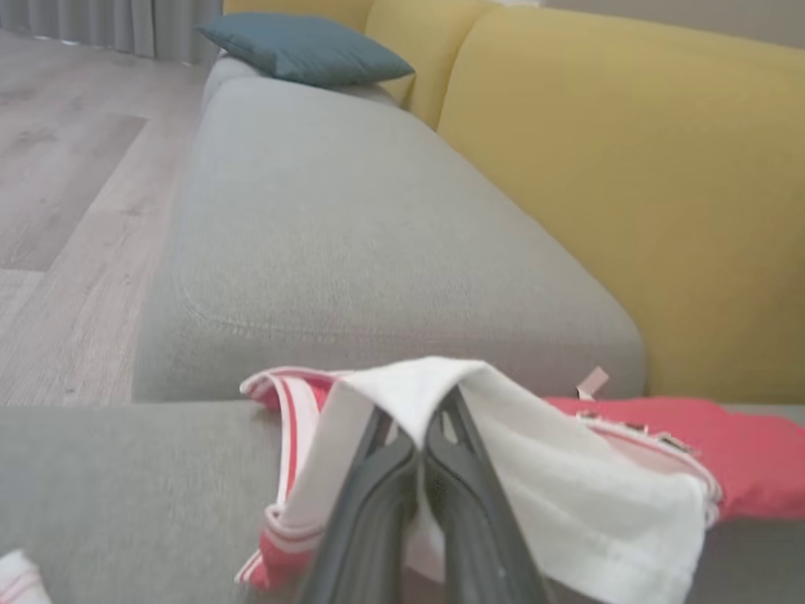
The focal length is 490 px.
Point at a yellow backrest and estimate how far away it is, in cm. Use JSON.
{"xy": [704, 199], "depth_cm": 57.8}
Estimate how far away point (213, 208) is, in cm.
54.4
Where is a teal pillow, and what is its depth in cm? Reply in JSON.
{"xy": [304, 50], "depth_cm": 128.7}
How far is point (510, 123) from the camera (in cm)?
100.8
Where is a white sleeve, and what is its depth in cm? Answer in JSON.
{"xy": [576, 496], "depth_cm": 12.3}
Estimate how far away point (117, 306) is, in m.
0.90
